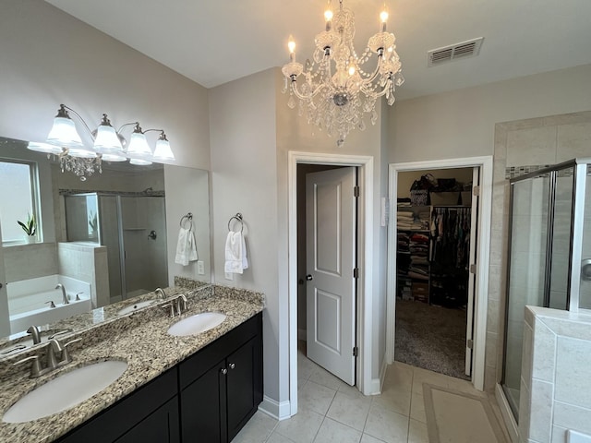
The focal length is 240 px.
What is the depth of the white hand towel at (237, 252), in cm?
193.8
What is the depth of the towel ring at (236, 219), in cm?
202.1
